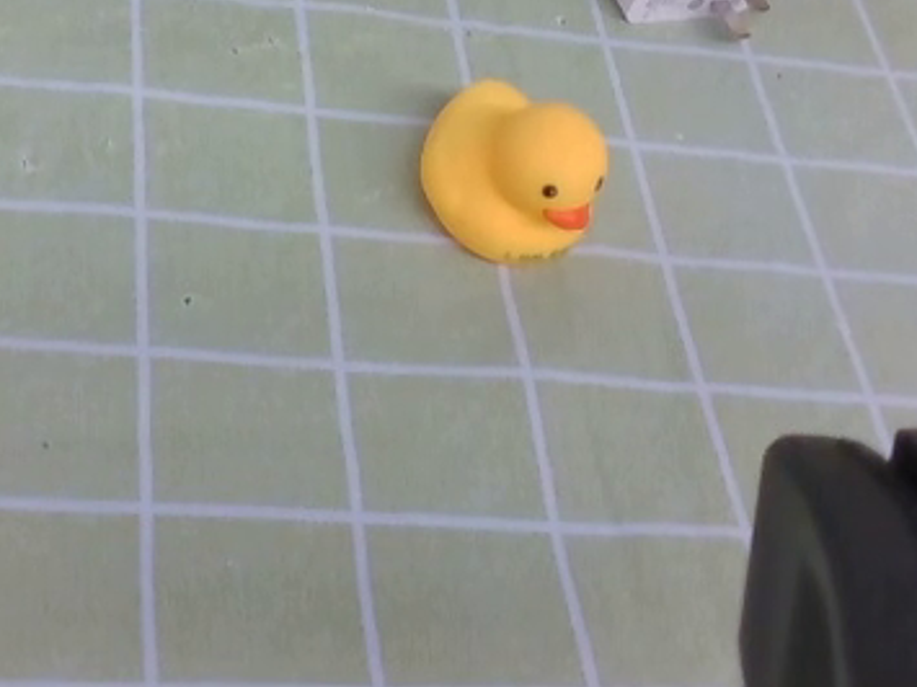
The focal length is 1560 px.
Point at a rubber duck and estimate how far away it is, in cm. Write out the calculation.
Location: (512, 166)
Edges: (481, 257), (534, 103)
Span in pixels = √((534 - 481)² + (257 - 103)²) = 163 px
Physical span ≈ 4.1 cm
Depth = focal length · physical span / span in pixels = 1560 · 4.1 / 163 = 39.2 cm
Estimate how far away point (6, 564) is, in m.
0.32
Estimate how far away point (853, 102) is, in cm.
48.2
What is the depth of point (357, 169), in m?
0.41
